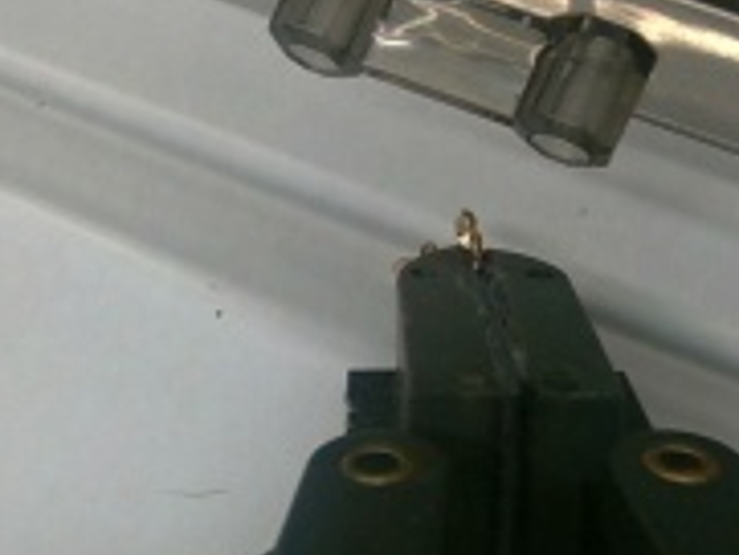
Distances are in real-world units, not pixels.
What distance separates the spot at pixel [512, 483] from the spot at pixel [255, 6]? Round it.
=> 4 inches
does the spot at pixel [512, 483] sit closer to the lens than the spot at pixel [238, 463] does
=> yes
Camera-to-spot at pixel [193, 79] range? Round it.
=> 5 inches
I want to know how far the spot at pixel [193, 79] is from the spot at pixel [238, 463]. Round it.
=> 2 inches
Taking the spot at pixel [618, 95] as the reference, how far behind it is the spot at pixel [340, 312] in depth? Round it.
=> 2 inches
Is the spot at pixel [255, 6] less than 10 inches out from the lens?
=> yes
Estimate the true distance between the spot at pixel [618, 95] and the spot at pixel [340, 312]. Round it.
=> 2 inches
